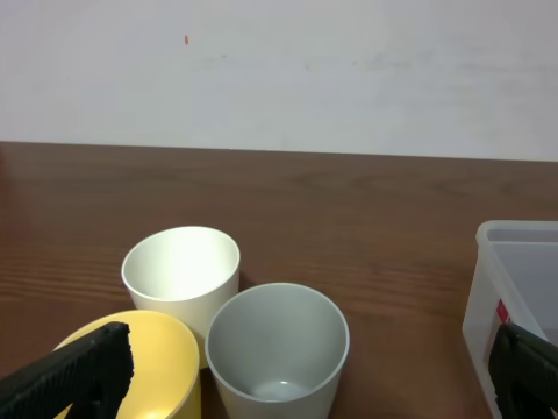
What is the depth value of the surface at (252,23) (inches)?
20.2

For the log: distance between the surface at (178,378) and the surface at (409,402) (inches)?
6.1

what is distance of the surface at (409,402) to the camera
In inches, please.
9.9

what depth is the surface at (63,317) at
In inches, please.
12.9

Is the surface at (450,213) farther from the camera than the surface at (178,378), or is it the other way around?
surface at (450,213)

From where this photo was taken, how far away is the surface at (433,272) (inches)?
14.2

